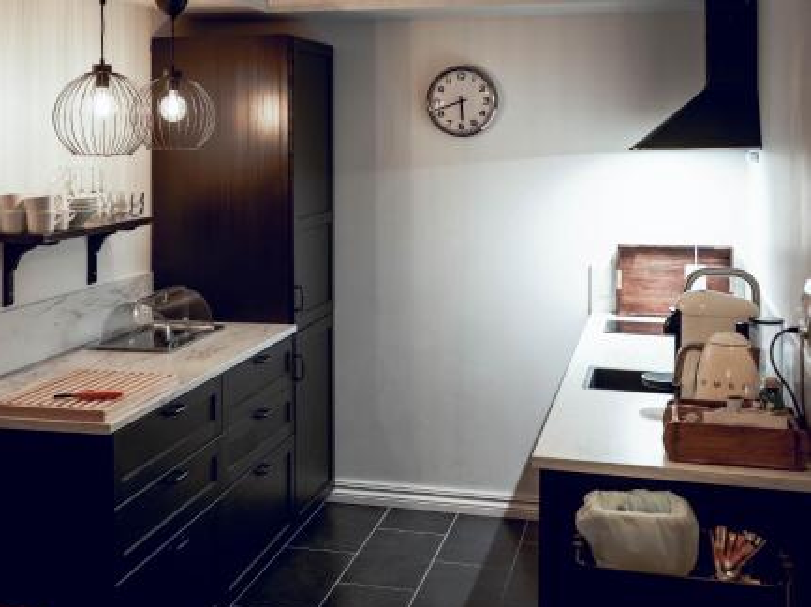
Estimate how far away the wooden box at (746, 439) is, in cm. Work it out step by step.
Endpoints: (662, 434), (810, 445)
Actual size ≈ 35.0 cm
Apparent size = sqrt((810 - 662)^2 + (445 - 434)^2) = 148 px
Focal length ≈ 1210 px
Distance = focal length * actual size / apparent size = 1210 * 35.0 / 148 = 286.1 cm
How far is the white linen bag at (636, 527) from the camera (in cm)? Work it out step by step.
Endpoints: (574, 523), (698, 535)
Actual size ≈ 27.8 cm
Apparent size = sqrt((698 - 574)^2 + (535 - 523)^2) = 125 px
Distance = focal length * actual size / apparent size = 1210 * 27.8 / 125 = 269.1 cm
